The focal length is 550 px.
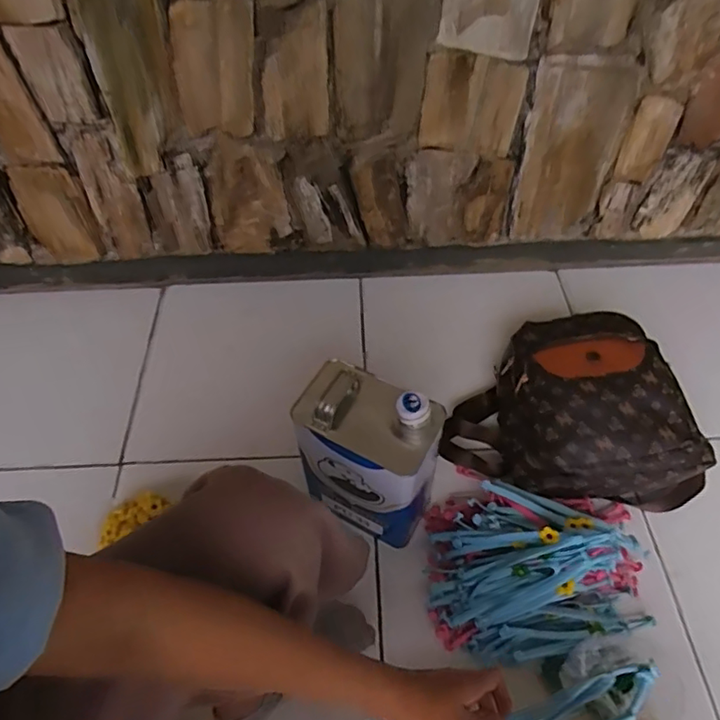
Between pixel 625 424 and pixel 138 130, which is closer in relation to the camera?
pixel 625 424

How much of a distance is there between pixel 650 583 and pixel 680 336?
1.686ft

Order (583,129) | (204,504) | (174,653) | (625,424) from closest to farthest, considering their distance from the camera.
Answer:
1. (174,653)
2. (204,504)
3. (625,424)
4. (583,129)

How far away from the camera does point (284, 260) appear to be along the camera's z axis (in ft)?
3.450

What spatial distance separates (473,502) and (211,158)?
680 mm

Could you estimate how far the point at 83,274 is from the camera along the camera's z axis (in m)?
1.041

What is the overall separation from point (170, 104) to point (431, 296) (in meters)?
0.559

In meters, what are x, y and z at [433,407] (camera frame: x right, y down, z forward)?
(0.085, 0.055, 0.633)

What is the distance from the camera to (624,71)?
81.8 cm

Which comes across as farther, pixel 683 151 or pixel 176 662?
pixel 683 151

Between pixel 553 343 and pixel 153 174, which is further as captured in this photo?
pixel 153 174

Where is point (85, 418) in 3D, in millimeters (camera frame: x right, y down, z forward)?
(-599, 127, 1199)

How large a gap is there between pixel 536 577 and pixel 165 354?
32.47 inches

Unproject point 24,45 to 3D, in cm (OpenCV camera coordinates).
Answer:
(-45.5, -42.7, 74.6)

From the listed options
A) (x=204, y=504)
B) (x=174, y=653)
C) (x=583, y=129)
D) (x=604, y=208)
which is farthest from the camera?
(x=604, y=208)

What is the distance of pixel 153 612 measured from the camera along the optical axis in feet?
0.940

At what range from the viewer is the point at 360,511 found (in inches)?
28.93

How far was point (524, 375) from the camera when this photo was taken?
0.807 metres

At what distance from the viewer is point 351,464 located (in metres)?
0.642

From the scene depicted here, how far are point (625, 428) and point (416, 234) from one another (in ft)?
1.662

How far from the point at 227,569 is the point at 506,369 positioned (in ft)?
1.953

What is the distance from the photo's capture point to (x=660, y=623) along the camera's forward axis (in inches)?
29.06

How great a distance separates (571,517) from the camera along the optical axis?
730 millimetres
